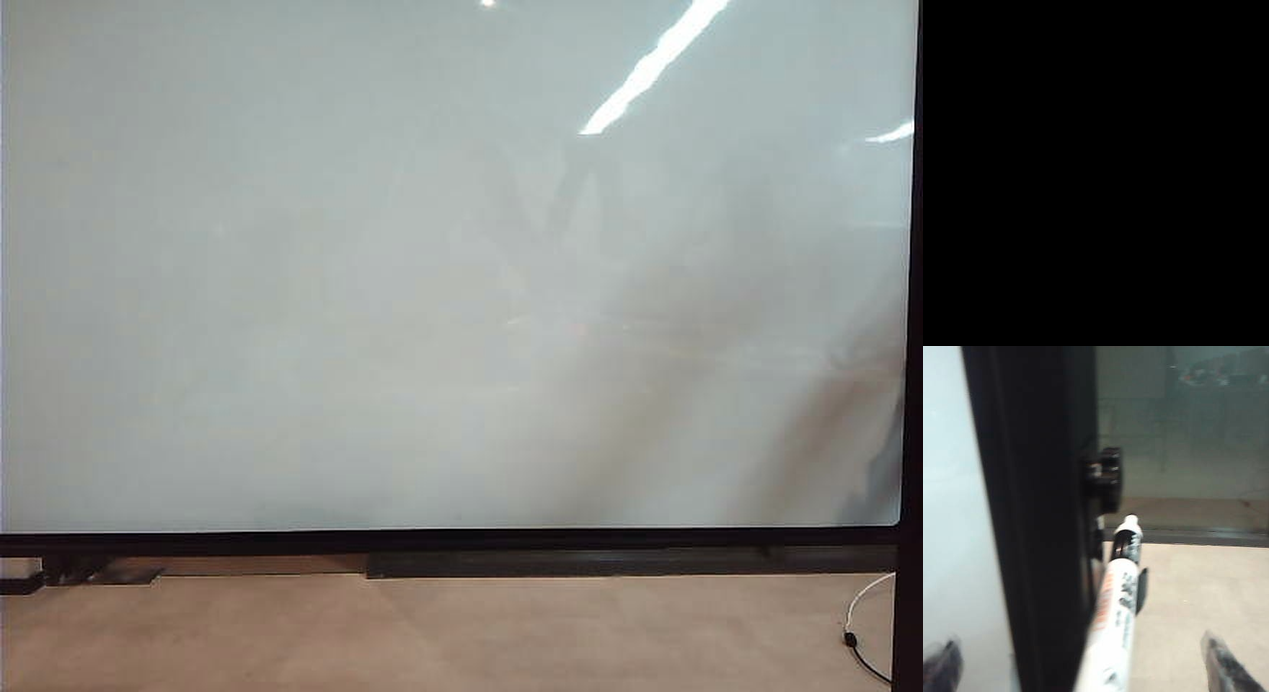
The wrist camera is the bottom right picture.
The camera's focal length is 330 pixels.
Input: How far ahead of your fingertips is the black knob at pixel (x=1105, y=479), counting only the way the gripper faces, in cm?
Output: 3.0 centimetres
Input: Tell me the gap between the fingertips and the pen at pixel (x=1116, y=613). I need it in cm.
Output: 2.1 centimetres
